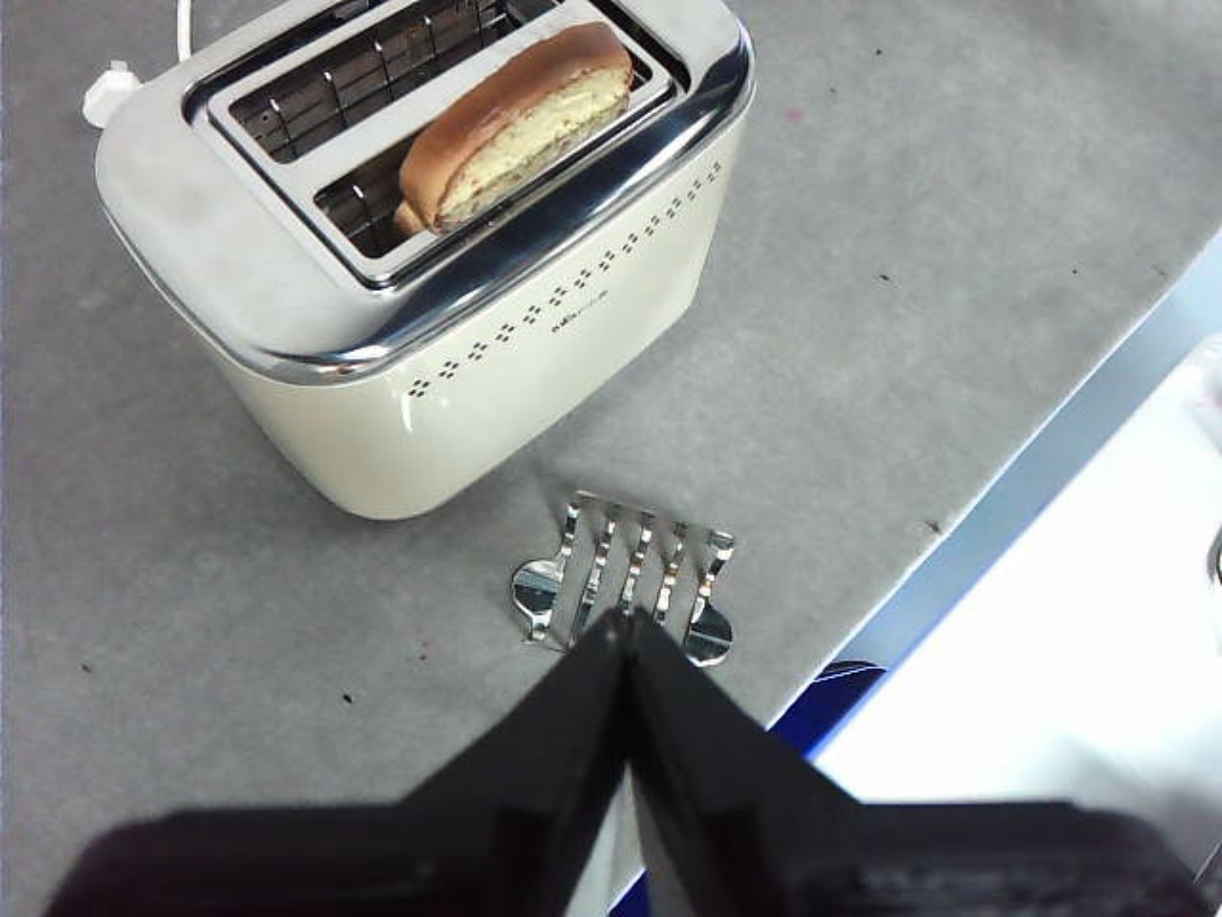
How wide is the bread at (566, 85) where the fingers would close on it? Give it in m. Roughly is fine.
0.04 m

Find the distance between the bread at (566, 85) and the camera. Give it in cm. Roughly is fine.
30 cm

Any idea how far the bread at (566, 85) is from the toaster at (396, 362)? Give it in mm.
114 mm

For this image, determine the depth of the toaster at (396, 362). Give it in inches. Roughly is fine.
12 in

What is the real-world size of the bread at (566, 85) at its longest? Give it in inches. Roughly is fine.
4 in

